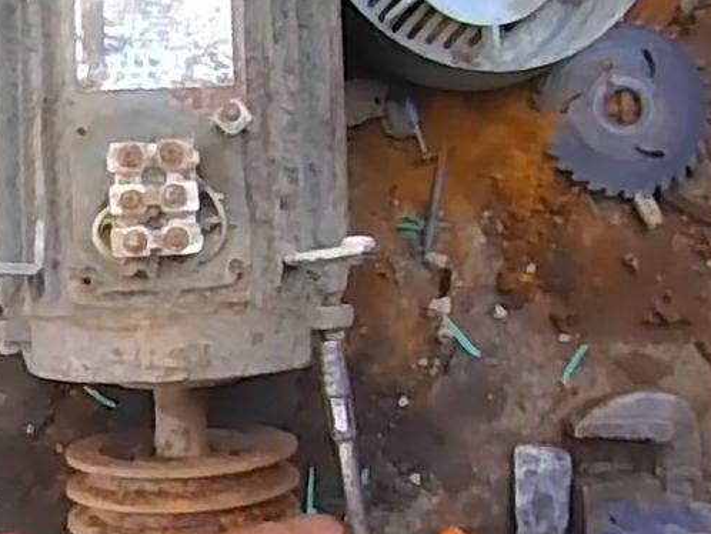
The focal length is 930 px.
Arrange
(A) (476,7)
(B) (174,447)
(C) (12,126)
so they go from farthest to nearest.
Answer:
(A) (476,7), (B) (174,447), (C) (12,126)

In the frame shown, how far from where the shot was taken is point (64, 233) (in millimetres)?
359

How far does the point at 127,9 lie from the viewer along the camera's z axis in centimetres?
35.3

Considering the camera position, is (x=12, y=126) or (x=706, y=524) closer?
(x=12, y=126)

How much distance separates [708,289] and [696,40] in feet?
0.474

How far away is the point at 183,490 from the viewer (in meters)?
0.393

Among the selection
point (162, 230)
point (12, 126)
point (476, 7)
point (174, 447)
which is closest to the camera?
point (162, 230)

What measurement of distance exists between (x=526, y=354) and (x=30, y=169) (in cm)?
30.7

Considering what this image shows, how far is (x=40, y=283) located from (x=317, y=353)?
0.391 ft

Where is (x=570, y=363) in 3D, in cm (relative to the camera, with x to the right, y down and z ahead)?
(12.0, 5.4, 55.3)

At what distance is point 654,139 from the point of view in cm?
55.1

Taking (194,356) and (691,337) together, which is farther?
(691,337)

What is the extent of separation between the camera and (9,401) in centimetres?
51.8

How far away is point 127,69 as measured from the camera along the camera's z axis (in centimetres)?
35.4

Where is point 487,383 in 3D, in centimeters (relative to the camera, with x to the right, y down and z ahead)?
(7.3, 6.5, 54.7)

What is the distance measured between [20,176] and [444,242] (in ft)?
0.843

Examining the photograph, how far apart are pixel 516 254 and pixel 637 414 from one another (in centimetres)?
10.6

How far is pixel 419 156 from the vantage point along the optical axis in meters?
0.535

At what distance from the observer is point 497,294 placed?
0.550m

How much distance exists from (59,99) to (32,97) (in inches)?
0.71

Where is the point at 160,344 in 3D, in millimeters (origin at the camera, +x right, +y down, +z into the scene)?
(-76, 30, 357)

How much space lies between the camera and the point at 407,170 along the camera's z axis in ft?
1.762

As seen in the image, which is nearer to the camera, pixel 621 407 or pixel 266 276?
pixel 266 276
